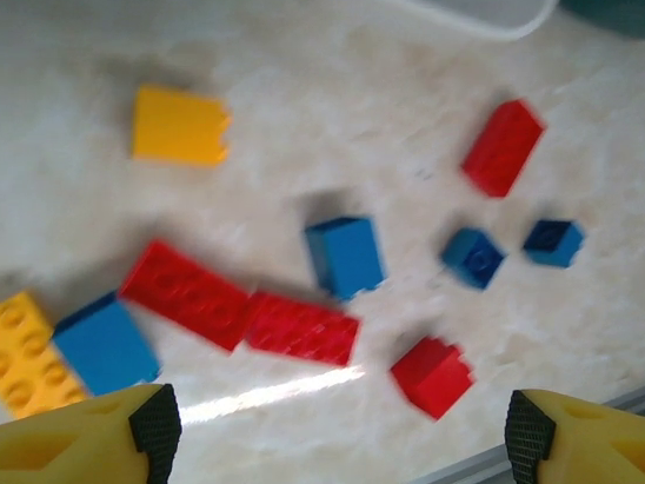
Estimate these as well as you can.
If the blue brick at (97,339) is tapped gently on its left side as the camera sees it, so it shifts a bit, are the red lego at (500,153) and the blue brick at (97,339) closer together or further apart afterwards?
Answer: closer together
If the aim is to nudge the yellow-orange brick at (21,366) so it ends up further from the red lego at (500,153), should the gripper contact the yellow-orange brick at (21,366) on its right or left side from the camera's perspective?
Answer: right
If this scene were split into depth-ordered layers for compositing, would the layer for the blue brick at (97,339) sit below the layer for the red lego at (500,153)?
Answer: no
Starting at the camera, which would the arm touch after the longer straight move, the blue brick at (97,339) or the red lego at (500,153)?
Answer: the red lego
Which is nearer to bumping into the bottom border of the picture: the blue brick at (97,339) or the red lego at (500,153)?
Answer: the blue brick
